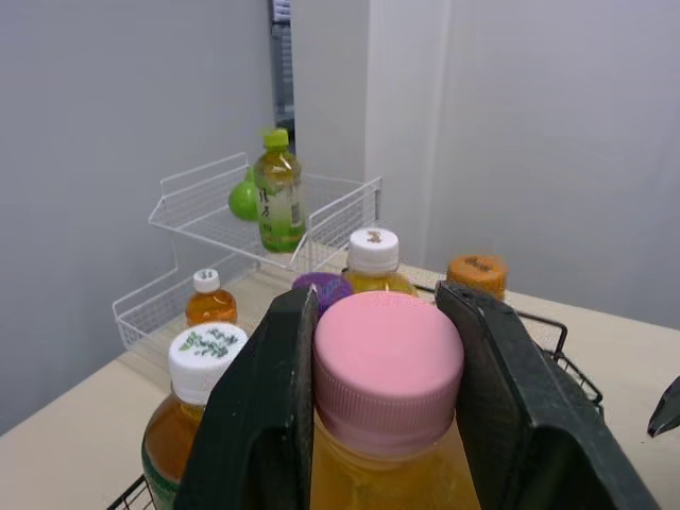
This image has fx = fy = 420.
(1) Order the spot at pixel (190, 423) and the spot at pixel (351, 67) by distance to the camera: which is closest?
Solution: spot at pixel (190, 423)
(2) Distance, the spot at pixel (241, 208) to the spot at pixel (351, 67)? [cm]
Solution: 45.9
(3) Estimate how far from the lens the spot at pixel (363, 466) is. [cm]
Solution: 8.4
(4) Estimate the distance from the camera to the spot at pixel (241, 208). [cm]
Solution: 61.3
(5) Checking: how far is the spot at pixel (235, 359) from my camera right now? [cm]
Solution: 6.8
(6) From where this photo was taken, how far away is the spot at pixel (352, 32)? [cm]
Solution: 85.1
(7) How far off is the spot at pixel (99, 378) from whoever took this picture? [cm]
Solution: 56.0
(8) Between the spot at pixel (363, 466) and the spot at pixel (190, 423), what's the distance? [cm]
Solution: 11.0
